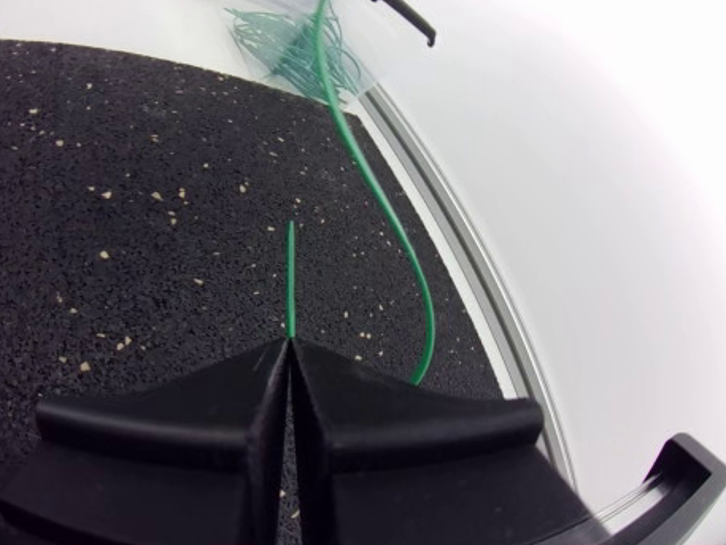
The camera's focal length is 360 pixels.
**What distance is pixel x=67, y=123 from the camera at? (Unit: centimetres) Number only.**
15.4

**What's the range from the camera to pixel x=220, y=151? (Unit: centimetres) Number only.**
24.4

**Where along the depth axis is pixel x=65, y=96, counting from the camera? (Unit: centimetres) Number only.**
15.9

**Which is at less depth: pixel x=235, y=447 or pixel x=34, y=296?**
pixel x=235, y=447

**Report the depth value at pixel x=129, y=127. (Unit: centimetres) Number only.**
19.0

